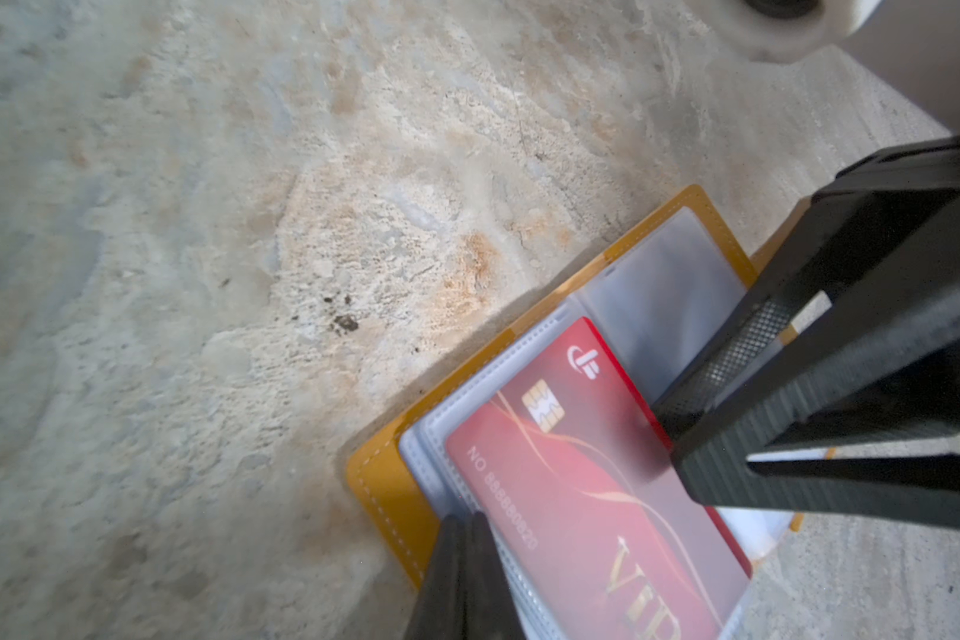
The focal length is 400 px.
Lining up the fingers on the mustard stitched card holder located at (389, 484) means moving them 1.7 cm left and 0.9 cm up.
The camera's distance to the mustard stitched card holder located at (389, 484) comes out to 9.6 cm.
